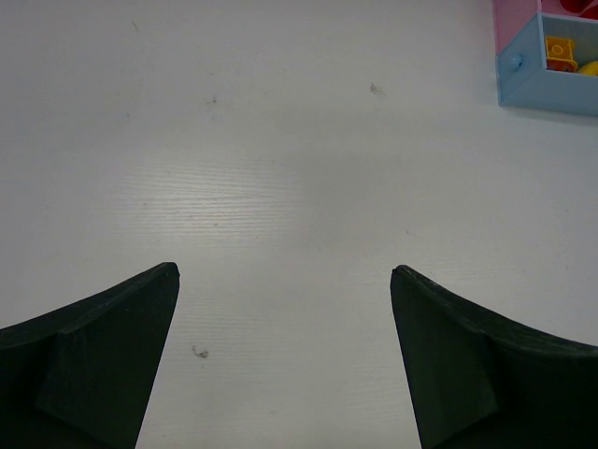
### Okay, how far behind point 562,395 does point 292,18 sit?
39.6 centimeters

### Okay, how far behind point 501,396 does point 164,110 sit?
33.6 centimeters

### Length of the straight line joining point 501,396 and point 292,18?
48.3 centimeters

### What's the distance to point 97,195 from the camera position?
37.5 centimeters

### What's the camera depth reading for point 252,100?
41.8 centimeters

